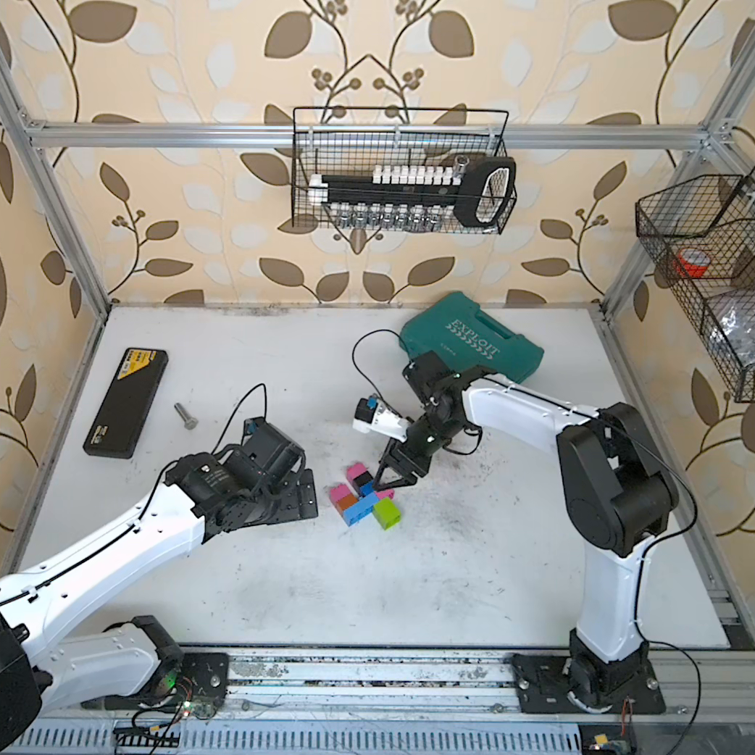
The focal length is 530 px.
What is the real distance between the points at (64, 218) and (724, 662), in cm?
135.3
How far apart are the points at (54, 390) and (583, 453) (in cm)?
98.3
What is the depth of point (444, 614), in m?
0.820
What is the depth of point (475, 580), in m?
0.850
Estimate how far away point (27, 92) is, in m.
0.896
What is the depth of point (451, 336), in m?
1.113
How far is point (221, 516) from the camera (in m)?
0.550
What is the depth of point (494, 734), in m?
0.718
